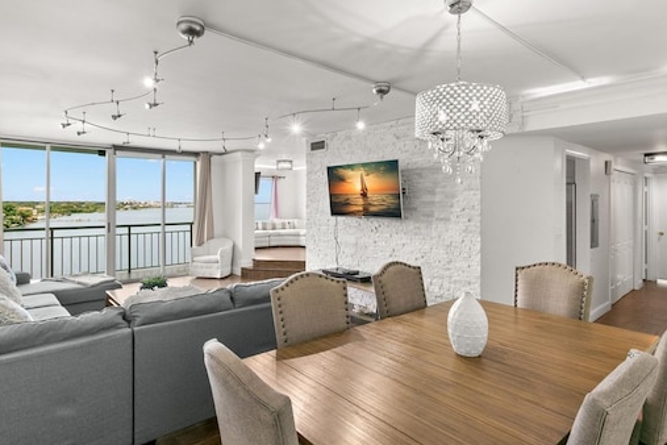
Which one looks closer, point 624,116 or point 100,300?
point 624,116

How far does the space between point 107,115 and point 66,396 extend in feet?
12.8

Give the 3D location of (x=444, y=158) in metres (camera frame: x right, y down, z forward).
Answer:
(0.78, -0.46, 2.70)

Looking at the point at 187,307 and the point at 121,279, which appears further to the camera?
the point at 121,279

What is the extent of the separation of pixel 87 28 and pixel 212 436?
9.03 feet

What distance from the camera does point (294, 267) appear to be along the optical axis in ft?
24.9

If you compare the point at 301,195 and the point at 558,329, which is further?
the point at 301,195

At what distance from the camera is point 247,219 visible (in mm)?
8123

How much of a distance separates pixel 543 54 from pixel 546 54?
1.2 inches

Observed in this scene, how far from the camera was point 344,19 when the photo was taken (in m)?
2.25

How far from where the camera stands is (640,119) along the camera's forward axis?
3.49 m

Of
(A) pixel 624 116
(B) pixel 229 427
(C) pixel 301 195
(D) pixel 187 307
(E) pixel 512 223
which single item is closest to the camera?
(B) pixel 229 427

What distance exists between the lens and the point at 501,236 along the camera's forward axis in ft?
14.8

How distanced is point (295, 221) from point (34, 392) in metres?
9.40

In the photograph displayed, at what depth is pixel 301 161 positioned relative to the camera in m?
9.96

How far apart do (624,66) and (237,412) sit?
3.74 m

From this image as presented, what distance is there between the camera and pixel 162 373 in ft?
7.59

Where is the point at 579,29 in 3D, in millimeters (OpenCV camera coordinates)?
(1581, -1245, 2445)

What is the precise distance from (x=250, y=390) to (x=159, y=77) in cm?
321

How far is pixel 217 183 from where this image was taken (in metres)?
8.54

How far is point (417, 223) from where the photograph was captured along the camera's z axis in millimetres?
4969

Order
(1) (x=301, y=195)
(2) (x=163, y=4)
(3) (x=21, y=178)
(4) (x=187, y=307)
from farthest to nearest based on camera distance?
(1) (x=301, y=195) > (3) (x=21, y=178) > (4) (x=187, y=307) > (2) (x=163, y=4)

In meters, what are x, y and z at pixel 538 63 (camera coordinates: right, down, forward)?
(1.65, -1.28, 3.07)
